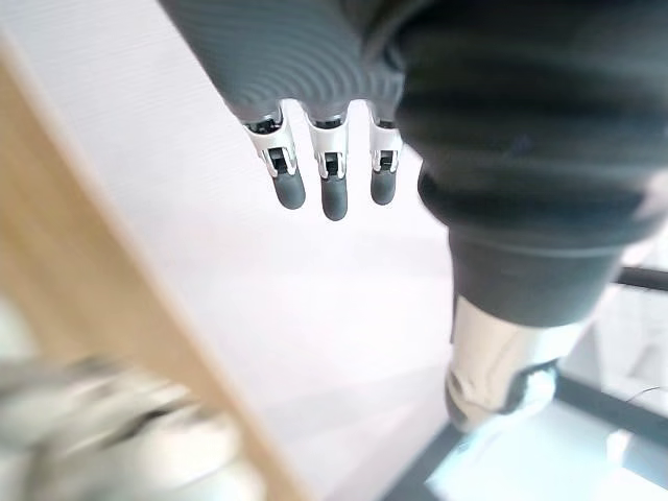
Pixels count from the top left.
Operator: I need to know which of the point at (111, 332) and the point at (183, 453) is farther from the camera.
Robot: The point at (111, 332)
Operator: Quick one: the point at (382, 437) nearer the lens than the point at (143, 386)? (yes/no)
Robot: No
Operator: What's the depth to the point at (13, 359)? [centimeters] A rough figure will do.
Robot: 8cm
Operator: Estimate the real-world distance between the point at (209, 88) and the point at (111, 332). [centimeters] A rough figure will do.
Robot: 11cm
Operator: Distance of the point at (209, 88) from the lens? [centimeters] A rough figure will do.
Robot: 14cm
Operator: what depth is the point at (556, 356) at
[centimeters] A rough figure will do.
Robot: 6cm
